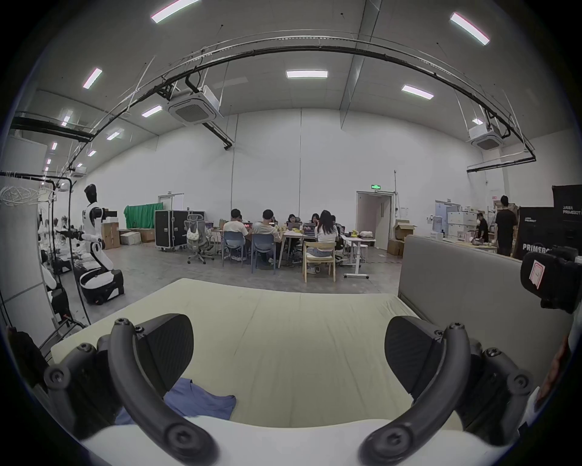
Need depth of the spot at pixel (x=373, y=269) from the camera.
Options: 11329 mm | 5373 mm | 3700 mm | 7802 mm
3700 mm
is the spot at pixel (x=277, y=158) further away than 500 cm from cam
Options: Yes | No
Yes
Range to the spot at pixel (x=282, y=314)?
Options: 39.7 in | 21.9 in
39.7 in
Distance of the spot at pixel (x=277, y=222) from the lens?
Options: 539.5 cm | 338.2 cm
539.5 cm
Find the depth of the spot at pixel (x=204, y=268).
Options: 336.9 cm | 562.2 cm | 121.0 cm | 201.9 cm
336.9 cm
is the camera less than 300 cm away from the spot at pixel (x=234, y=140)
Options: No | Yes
No
